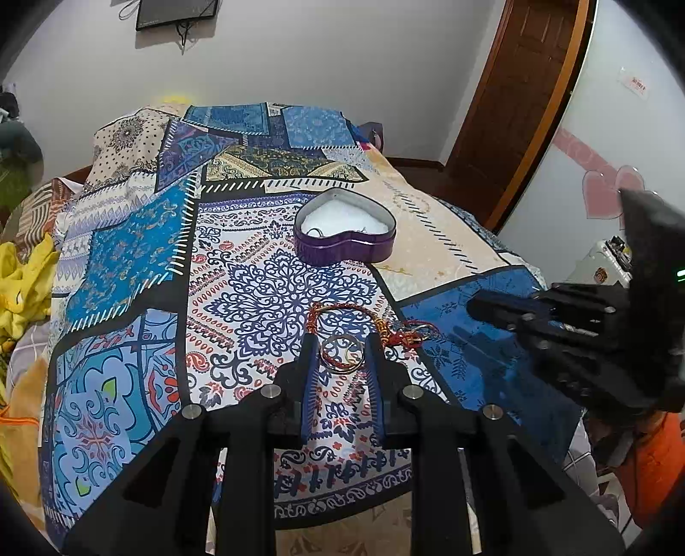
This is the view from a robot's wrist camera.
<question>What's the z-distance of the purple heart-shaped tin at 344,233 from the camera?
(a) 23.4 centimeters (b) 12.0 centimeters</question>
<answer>a</answer>
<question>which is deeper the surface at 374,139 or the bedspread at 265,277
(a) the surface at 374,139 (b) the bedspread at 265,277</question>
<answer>a</answer>
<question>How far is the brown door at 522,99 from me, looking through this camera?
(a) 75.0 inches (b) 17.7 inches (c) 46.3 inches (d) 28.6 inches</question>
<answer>c</answer>
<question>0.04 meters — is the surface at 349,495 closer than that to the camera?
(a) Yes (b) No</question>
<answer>b</answer>
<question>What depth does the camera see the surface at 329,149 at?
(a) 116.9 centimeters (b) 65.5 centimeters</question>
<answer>b</answer>
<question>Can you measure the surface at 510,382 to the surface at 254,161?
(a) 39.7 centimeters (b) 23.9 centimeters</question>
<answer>a</answer>
